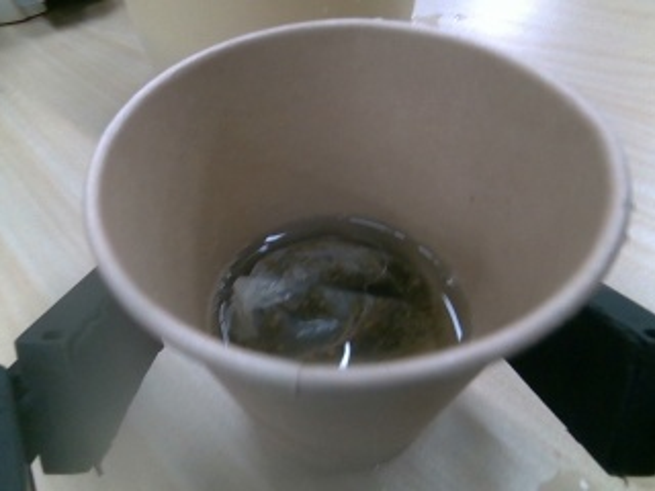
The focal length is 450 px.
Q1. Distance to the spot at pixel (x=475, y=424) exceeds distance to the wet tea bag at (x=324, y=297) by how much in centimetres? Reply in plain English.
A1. 2.7 centimetres.

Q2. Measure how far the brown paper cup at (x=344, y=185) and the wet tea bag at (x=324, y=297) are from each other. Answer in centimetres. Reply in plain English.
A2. I'd say 3.4 centimetres.

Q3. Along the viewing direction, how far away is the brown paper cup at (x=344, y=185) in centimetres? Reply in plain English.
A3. I'd estimate 11.4 centimetres.

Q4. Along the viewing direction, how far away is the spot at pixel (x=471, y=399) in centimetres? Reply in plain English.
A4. About 12.4 centimetres from the camera.

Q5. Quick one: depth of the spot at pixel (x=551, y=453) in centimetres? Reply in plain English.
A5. The depth is 11.5 centimetres.

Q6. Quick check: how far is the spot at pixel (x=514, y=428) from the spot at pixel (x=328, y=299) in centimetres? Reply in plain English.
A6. Straight line: 6.6 centimetres.

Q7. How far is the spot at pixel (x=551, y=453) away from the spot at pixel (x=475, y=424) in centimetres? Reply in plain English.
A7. That's roughly 1.8 centimetres.

